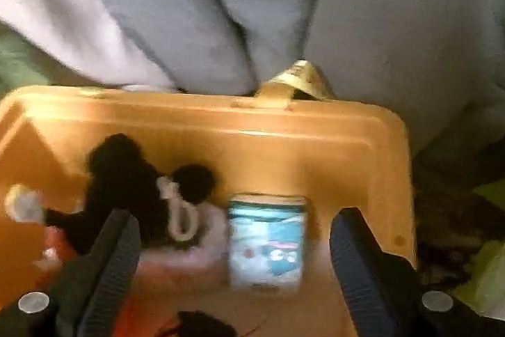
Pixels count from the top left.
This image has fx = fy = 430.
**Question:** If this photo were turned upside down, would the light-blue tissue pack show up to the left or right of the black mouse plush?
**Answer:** left

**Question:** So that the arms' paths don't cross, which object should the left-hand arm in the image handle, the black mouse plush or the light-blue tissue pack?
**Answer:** the black mouse plush

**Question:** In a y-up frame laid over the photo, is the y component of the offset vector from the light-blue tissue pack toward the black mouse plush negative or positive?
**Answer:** positive

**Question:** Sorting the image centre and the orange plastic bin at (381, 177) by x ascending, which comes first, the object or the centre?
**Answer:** the centre

